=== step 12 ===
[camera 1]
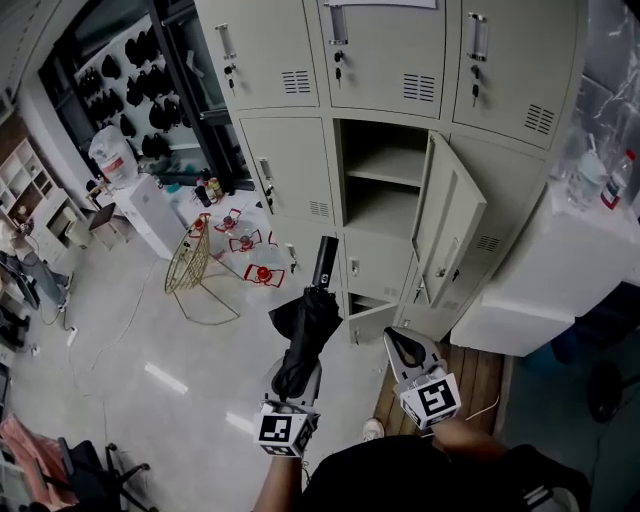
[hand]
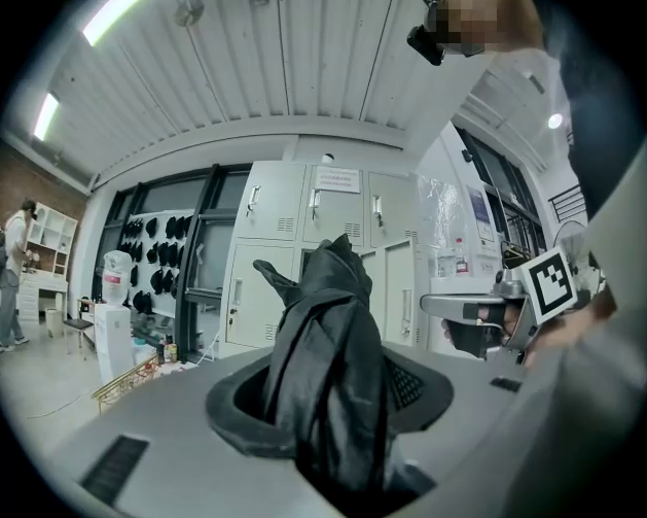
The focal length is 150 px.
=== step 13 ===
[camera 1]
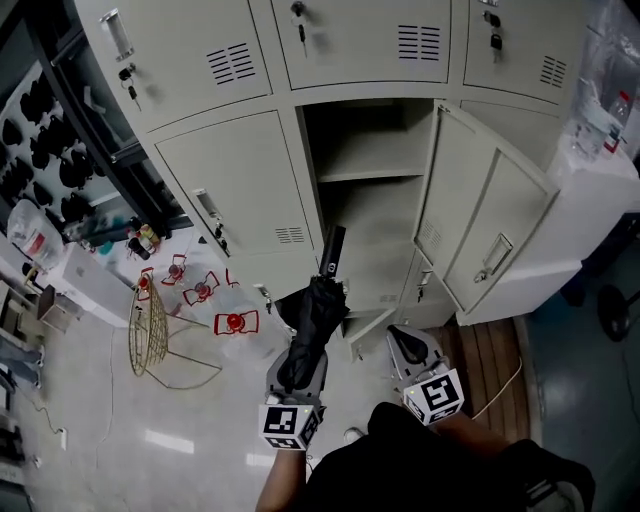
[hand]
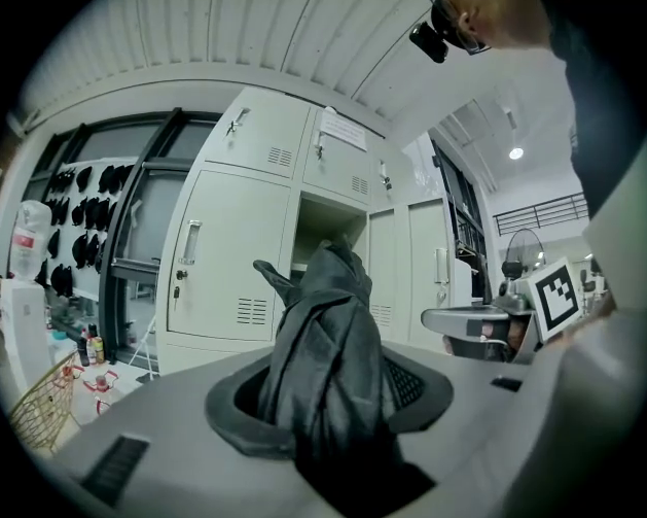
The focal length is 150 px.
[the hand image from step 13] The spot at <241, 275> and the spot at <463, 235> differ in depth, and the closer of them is the spot at <241, 275>.
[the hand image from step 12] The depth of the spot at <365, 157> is 130.9cm.
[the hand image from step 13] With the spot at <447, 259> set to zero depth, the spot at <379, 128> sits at 93.8cm.
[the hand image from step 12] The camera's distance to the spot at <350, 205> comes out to 68.4cm.
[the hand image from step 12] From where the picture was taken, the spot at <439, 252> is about 68.3cm away.
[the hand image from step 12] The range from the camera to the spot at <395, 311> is 43.6cm.
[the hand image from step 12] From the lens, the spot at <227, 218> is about 138.8cm away.
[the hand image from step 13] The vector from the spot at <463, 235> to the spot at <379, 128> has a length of 282.9cm.
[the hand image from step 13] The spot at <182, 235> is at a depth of 28.9cm.
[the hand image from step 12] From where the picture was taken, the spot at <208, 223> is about 141.6cm away.
